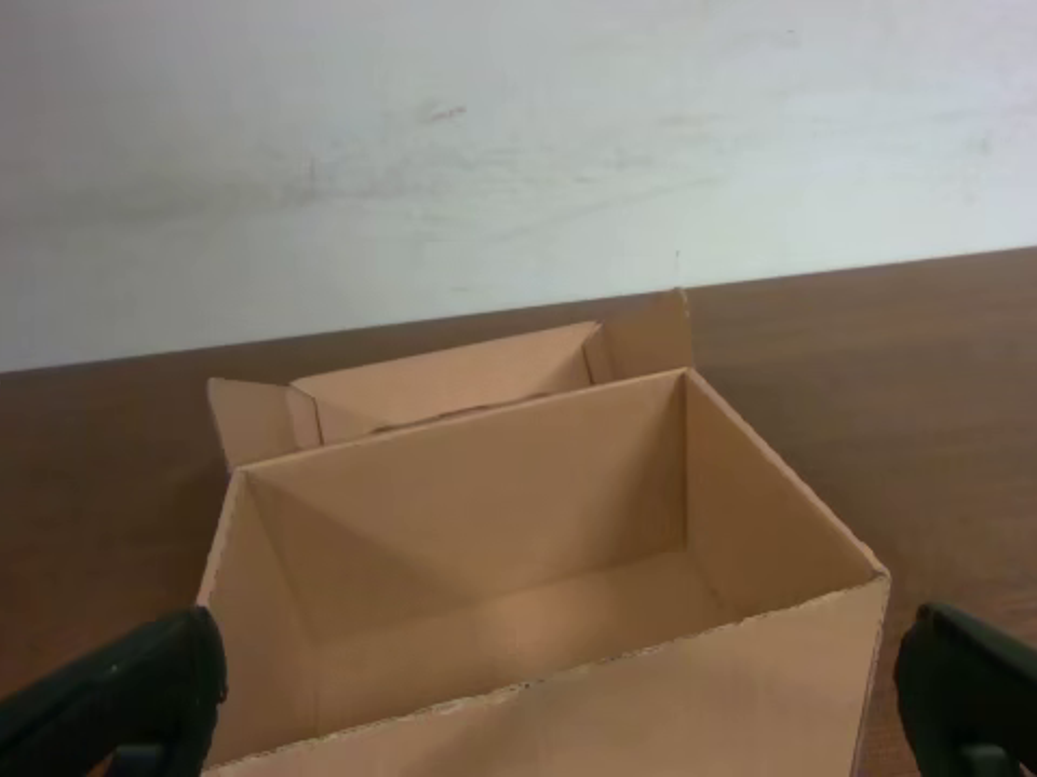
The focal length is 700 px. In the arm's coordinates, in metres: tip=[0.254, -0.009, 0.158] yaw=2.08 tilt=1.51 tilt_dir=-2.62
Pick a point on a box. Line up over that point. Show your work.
Box: pixel (539, 585)
Spot straight below the gripper: below the image
Offset right in the image ≈ -0.031 m
Offset up in the image ≈ 0.179 m
Image right, in the arm's axes = (cos(yaw), sin(yaw)) = (cos(2.08), sin(2.08)) = (-0.487, 0.873)
Image up, in the arm's axes = (-sin(yaw), cos(yaw)) = (-0.873, -0.487)
Move = offset right · image right + offset up · image up = -0.031 · (-0.487, 0.873) + 0.179 · (-0.873, -0.487) = (-0.141, -0.114) m
Goal = tip + move = (0.254, -0.009) + (-0.141, -0.114) = (0.113, -0.123) m
Length of the move = √((-0.141)² + (-0.114)²) = 0.181 m
Lined up before the move (within 0.02 m)? 0.181 ≥ 0.02, so no
